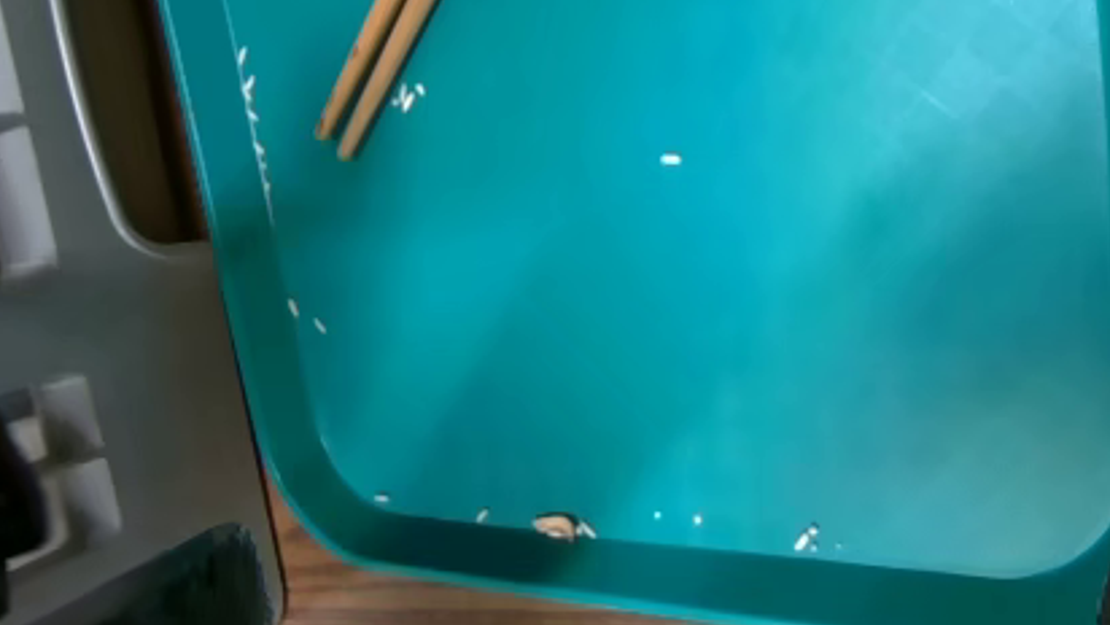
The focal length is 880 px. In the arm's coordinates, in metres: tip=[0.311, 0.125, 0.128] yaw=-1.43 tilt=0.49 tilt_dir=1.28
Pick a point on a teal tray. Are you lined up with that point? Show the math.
Teal tray: at (844, 327)
Where the gripper would land: (920, 288)
Error right in the picture ~ -0.019 m
Error up in the picture ~ -0.012 m
Picture right, in the arm's axes = (cos(yaw), sin(yaw)) = (cos(-1.43), sin(-1.43)) = (0.140, -0.990)
Picture up, in the arm's axes = (-sin(yaw), cos(yaw)) = (0.990, 0.140)
Move = error right * picture right + error up * picture up = -0.019 * (0.140, -0.990) + (-0.012) * (0.990, 0.140) = (-0.015, 0.017) m
New position = tip + move = (0.311, 0.125) + (-0.015, 0.017) = (0.296, 0.142) m
Length of the move = sqrt((-0.015)**2 + 0.017**2) = 0.023 m
Lined up (within 0.02 m)? 0.023 >= 0.02, so no
